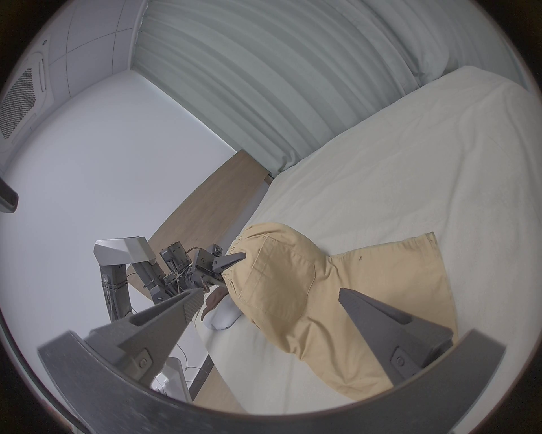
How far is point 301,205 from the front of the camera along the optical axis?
653mm

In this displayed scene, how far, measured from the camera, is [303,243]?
0.293 meters

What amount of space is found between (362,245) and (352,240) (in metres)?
0.032

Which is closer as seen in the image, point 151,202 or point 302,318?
point 302,318

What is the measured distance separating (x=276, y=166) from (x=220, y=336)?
1.380 metres

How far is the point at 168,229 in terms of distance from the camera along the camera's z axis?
881 mm

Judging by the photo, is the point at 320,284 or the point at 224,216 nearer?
the point at 320,284

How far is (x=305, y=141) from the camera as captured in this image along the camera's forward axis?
1168 mm

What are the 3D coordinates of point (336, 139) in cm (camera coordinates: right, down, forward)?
(48.7, -58.0, 95.4)

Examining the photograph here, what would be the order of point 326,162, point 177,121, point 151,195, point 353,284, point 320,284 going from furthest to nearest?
1. point 177,121
2. point 151,195
3. point 326,162
4. point 320,284
5. point 353,284

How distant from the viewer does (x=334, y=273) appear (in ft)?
0.932

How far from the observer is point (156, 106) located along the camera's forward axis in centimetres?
104.8

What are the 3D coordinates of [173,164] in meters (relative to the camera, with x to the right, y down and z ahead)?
(-0.822, -0.444, 1.059)

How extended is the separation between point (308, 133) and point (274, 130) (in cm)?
31.0

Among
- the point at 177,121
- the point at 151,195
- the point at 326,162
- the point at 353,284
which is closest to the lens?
the point at 353,284

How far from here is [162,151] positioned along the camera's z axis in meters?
1.027

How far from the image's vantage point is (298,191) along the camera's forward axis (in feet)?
2.616

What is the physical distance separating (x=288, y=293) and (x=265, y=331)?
8.1cm

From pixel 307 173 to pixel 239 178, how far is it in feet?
2.206

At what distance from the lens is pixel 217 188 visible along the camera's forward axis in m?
1.172

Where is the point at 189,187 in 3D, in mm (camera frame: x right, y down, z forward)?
(-661, -246, 1098)

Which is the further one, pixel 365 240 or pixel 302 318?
pixel 365 240

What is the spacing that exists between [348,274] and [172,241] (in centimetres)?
102.3
